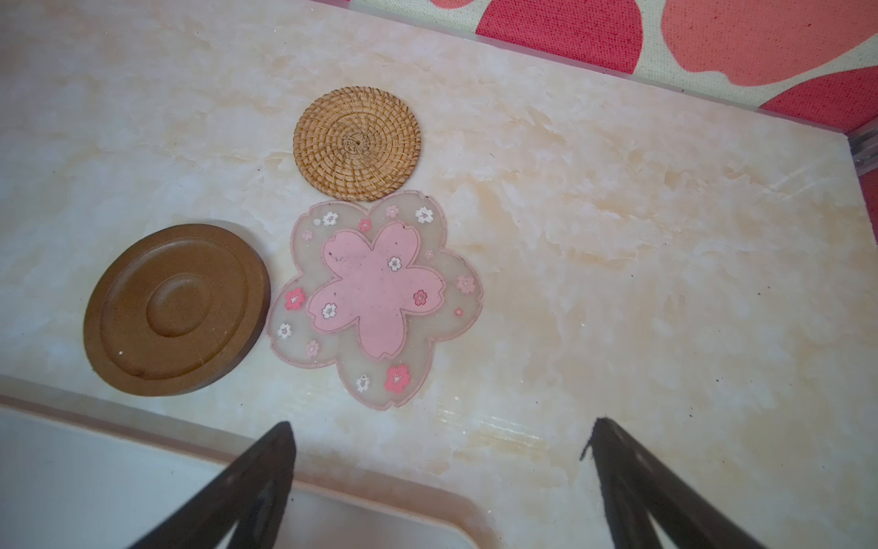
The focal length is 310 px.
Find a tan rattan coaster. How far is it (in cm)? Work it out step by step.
Location: (358, 134)
Opposite edges: (293, 141), (419, 145)
Size in pixels = √((419 - 293)² + (145 - 141)²) = 126 px
Physical size ≈ 10.7 cm
Depth = focal length × physical size / size in pixels = 310 × 10.7 / 126 = 26.3 cm
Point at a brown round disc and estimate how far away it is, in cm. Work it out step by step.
Location: (178, 304)
Opposite edges: (119, 256), (232, 368)
Size in pixels = √((232 - 119)² + (368 - 256)²) = 159 px
Physical size ≈ 11.2 cm
Depth = focal length × physical size / size in pixels = 310 × 11.2 / 159 = 21.8 cm
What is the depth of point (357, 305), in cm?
22.5
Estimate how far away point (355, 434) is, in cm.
19.9
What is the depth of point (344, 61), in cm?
30.3
